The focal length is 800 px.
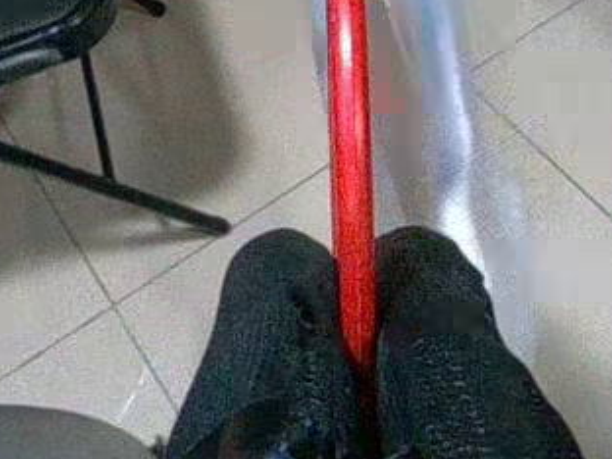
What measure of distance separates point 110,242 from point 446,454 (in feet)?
3.357

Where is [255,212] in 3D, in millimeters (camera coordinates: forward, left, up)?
(1018, 65, 23)

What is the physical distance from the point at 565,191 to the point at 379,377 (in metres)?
0.931

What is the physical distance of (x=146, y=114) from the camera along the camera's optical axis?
1.116 meters

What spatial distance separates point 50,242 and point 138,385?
24.9cm

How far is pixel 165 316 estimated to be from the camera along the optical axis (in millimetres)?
980

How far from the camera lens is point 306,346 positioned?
70mm

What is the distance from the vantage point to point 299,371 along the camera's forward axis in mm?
67

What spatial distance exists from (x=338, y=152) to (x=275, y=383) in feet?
0.088

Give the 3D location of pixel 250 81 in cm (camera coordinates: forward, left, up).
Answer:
(111.2, 7.9, 21.3)

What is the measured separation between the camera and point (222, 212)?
3.371ft

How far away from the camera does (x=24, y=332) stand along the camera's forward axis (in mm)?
999

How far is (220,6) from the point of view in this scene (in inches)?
46.56

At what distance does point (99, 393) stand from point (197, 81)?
0.460 metres

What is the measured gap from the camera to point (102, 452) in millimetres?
490

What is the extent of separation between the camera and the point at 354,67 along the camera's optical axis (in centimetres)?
8.1

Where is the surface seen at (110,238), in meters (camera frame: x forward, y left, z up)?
(1.051, 0.262, -0.011)

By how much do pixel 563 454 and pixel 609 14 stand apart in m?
1.107
